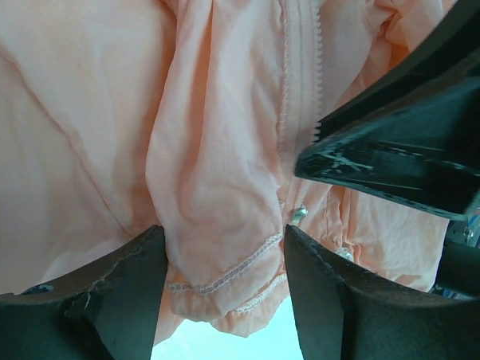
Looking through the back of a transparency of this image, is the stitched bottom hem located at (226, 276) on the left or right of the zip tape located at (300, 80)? right
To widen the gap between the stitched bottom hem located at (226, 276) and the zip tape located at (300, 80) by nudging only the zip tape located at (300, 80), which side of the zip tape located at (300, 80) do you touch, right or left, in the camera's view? left
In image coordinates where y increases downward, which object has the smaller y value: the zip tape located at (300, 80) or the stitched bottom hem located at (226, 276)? the zip tape
